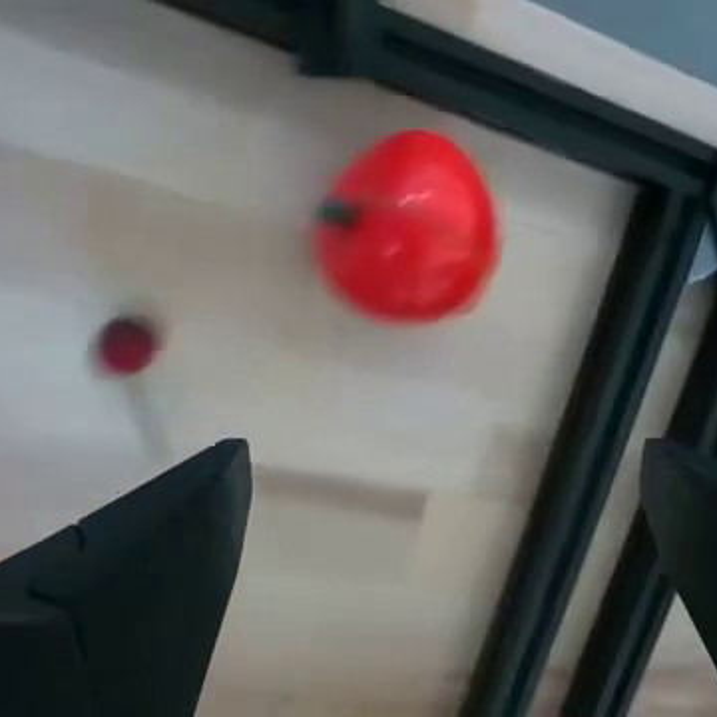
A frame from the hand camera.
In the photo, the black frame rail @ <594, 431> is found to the right of the gripper.
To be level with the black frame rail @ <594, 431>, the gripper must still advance 5.3 inches.
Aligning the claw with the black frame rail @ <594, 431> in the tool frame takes 2.6 inches right and 2.4 inches down.
